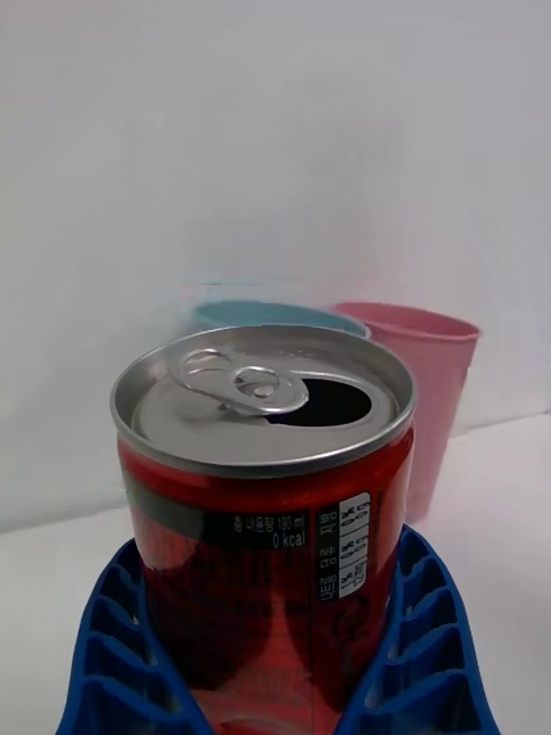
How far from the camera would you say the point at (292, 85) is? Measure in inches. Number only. 19.2
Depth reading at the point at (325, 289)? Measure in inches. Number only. 23.3
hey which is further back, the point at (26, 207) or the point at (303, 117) point at (303, 117)
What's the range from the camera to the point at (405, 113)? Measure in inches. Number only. 22.4
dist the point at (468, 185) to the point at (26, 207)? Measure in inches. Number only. 21.0
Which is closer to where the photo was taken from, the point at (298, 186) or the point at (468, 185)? point at (298, 186)
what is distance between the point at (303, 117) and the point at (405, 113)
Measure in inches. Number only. 5.5
